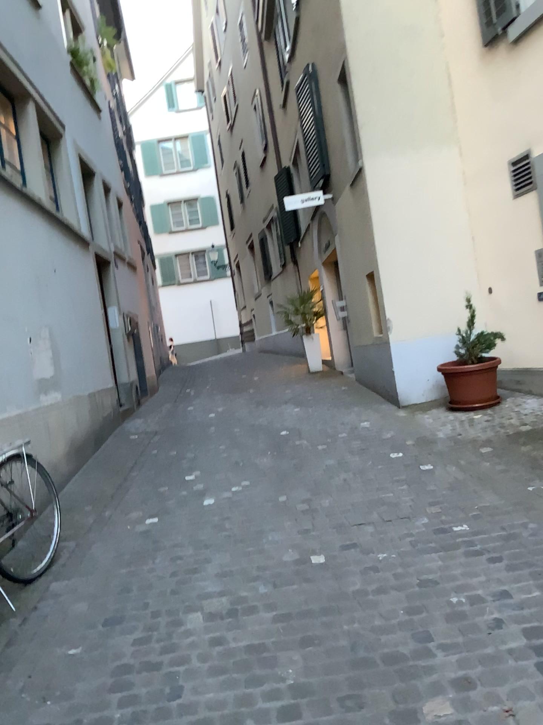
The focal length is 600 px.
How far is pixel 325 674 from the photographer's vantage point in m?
2.15

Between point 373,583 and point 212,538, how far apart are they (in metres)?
1.17

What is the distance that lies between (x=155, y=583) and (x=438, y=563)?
141 centimetres

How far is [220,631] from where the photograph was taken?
2.52 metres

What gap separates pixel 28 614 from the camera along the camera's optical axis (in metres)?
2.91

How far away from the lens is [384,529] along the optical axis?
3.35 m

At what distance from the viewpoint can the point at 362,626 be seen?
7.93ft

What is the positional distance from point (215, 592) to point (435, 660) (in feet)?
3.72

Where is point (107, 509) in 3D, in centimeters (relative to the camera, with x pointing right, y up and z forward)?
(-120, -114, 442)

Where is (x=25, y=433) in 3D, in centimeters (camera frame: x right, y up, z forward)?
(-181, -58, 445)

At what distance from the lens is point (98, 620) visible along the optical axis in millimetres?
2758

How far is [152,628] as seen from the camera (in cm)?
262

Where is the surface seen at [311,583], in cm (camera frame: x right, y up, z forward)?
(19, -108, 284)

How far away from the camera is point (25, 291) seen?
4586mm

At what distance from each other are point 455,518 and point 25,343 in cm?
324

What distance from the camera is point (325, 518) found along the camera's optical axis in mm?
3646
